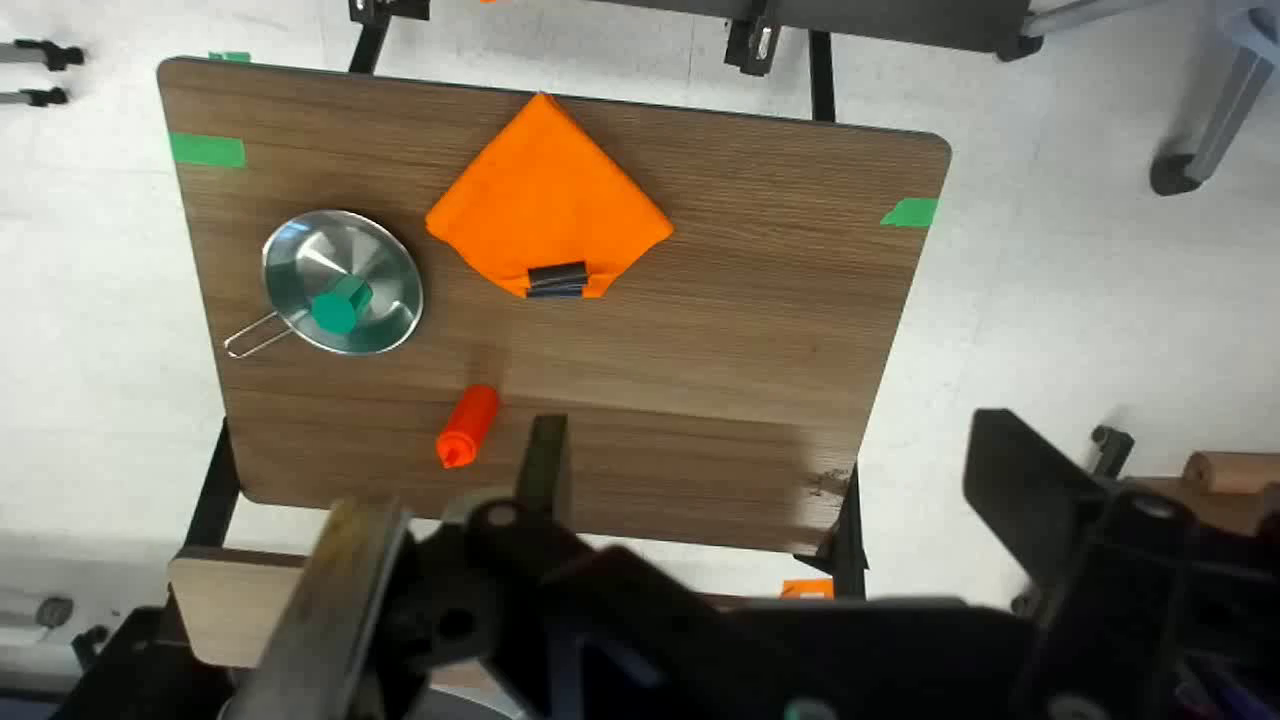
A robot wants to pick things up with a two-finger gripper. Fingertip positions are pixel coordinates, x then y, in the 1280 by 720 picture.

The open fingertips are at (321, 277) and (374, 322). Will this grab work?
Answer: Yes

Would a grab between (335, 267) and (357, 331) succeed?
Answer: Yes

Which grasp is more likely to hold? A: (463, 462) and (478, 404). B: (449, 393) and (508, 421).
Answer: A

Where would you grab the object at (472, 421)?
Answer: [[431, 429], [499, 434]]

